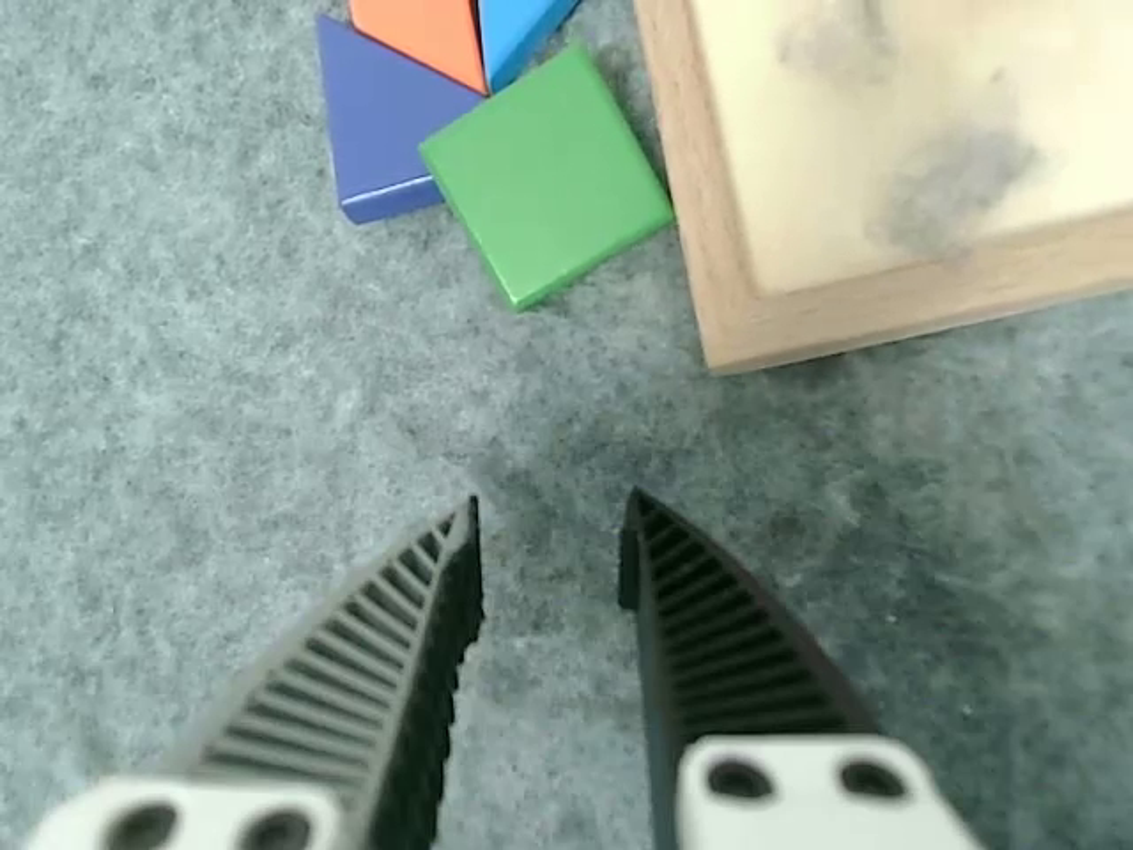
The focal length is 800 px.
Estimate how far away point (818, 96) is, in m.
0.142
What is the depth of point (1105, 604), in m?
0.123
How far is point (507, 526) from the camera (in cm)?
14.8
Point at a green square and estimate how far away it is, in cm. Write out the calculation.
Position in the image: (544, 172)
Edge pixels: (498, 95), (600, 263)
Apparent size = √((600 − 498)² + (263 − 95)²) = 197 px
Physical size ≈ 3.5 cm
Depth = focal length × physical size ÷ apparent size = 800 × 3.5 ÷ 197 = 14.2 cm
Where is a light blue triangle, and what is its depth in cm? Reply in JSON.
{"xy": [517, 27], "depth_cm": 15.6}
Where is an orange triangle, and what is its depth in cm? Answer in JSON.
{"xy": [434, 34], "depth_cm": 16.1}
